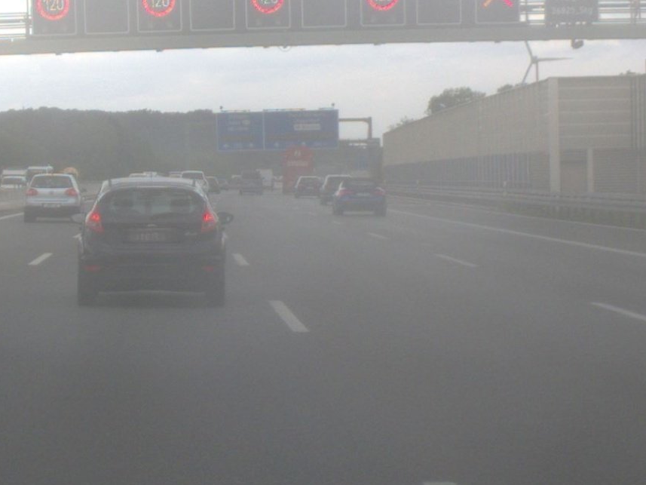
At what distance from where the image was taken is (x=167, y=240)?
89.2 feet

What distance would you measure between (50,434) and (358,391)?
359 centimetres

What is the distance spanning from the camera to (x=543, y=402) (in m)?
17.5

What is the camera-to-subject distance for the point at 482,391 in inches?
724

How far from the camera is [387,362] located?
2080cm

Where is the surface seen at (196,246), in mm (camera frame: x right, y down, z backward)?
(-1323, 38, -27061)

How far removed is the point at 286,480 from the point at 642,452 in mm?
2356

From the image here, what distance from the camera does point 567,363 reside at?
20.9m

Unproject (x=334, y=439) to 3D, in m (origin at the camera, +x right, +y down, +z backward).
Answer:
(0.06, 1.12, -14.91)

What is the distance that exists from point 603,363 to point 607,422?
15.4 feet

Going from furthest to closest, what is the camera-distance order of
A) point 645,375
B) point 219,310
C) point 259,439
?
point 219,310
point 645,375
point 259,439

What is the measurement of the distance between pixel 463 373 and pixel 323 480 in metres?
7.00

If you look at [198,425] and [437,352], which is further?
[437,352]

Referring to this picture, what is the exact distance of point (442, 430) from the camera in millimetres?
15454

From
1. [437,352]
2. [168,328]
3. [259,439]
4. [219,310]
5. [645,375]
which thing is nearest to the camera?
[259,439]

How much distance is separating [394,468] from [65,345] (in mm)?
9533

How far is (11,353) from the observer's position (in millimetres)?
21422

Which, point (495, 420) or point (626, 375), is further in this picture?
point (626, 375)

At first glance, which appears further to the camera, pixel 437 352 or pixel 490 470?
pixel 437 352

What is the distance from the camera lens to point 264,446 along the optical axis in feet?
47.3

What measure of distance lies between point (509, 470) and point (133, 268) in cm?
1390

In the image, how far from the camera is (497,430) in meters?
15.5

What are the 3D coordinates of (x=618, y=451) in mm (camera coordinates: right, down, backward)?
(1626, 1145, -14409)
